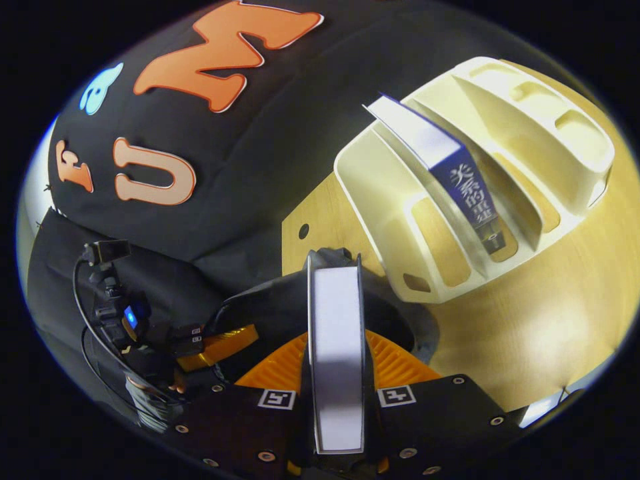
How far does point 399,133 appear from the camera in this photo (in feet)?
0.463

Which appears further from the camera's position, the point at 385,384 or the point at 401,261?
the point at 401,261

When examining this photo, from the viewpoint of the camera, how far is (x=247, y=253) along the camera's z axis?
1.040 metres

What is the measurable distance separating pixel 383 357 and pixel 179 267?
3.546ft

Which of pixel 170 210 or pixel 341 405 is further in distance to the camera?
pixel 170 210

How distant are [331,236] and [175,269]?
2.655 ft

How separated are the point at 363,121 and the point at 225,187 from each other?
473 mm

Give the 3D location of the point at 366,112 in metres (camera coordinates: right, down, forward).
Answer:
(0.117, -0.384, 0.464)

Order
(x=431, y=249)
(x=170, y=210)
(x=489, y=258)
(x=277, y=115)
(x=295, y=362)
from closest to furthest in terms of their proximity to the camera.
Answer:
(x=295, y=362)
(x=489, y=258)
(x=431, y=249)
(x=277, y=115)
(x=170, y=210)

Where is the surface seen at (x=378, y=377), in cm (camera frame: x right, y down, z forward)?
(2.7, 7.3, 7.8)

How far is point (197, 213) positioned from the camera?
71.0 centimetres

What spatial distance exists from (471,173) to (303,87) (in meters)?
0.456

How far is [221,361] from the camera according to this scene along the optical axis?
228 millimetres

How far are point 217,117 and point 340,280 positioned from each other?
1.700ft

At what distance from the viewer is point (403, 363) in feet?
0.287

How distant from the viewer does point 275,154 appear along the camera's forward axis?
55.5 cm

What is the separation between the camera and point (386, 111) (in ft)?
0.536

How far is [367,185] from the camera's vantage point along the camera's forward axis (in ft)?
1.082

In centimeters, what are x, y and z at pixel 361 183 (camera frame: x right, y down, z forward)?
(6.3, -10.0, 32.0)

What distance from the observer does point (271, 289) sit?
256 millimetres

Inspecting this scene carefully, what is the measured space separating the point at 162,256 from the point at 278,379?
1.089 m

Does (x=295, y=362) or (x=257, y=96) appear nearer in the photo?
(x=295, y=362)

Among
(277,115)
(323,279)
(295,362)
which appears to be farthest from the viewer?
(277,115)
